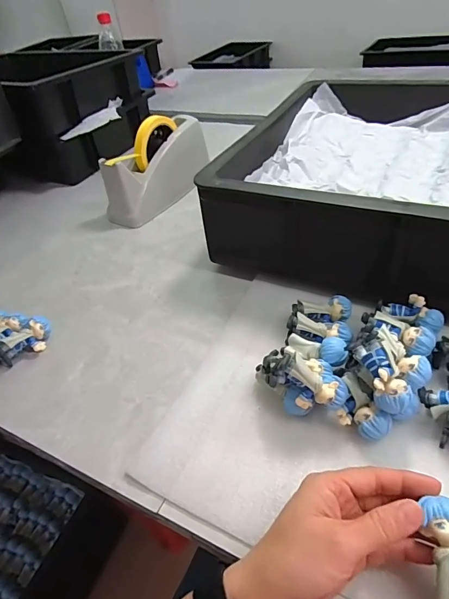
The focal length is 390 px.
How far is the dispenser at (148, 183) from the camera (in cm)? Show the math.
Endpoints: (107, 214), (202, 129)
Actual size ≈ 21.5 cm
Size in the image = √((202 - 107)² + (214 - 129)²) = 127 px
Distance from the camera = focal length · actual size / size in the image = 390 · 21.5 / 127 = 66.0 cm
